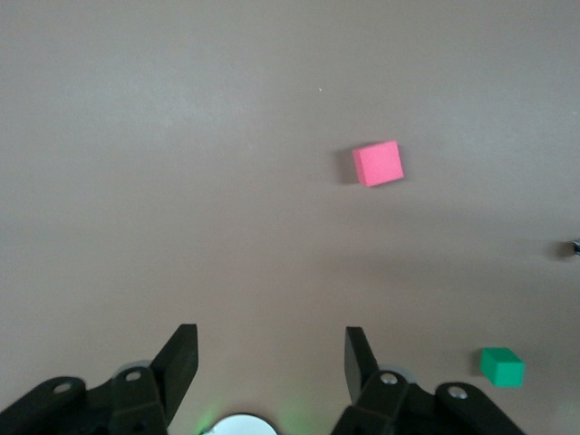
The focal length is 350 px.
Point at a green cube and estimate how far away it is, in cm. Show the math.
Pixel: (504, 369)
Edges: (501, 386), (503, 348)
Size in the image = sqrt((503 - 501)^2 + (386 - 348)^2) = 38 px
Physical size ≈ 6.9 cm
Distance from the camera = focal length * physical size / size in the image = 350 * 6.9 / 38 = 63.6 cm
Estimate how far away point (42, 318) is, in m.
0.662
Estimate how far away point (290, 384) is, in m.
0.693
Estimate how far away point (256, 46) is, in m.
0.569
